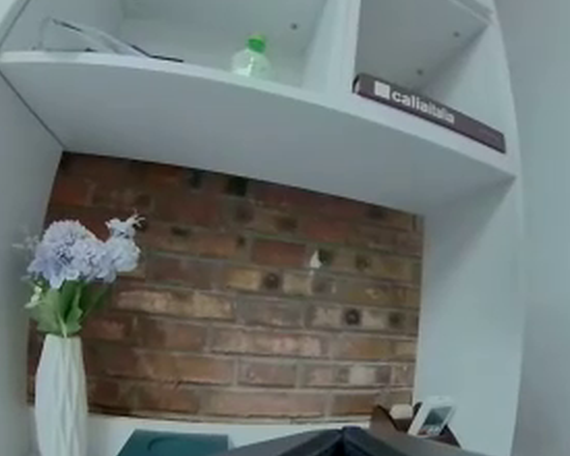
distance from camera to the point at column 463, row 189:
18.6 inches
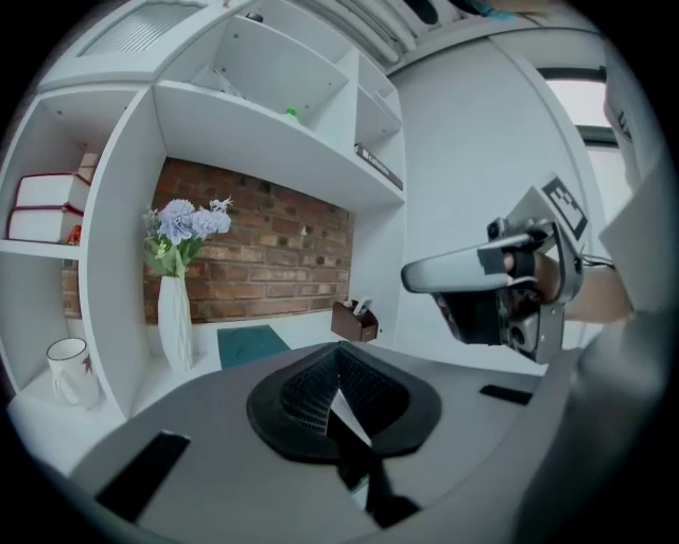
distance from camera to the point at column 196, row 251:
10.5 inches
